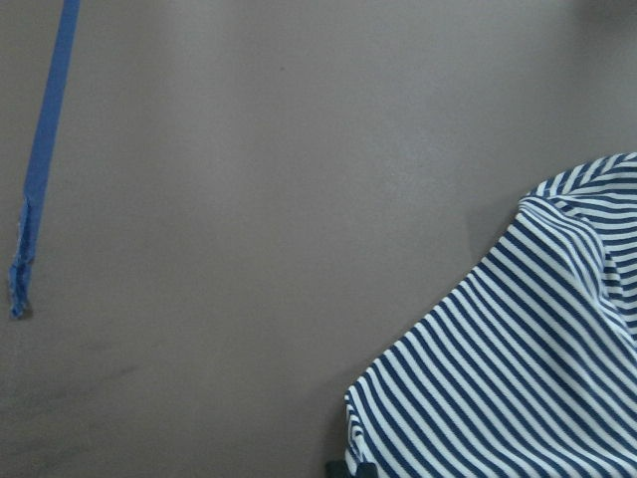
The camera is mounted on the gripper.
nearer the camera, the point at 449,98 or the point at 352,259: The point at 352,259
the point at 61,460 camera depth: 16.6 centimetres
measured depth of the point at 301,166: 23.7 centimetres
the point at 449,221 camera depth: 23.2 centimetres
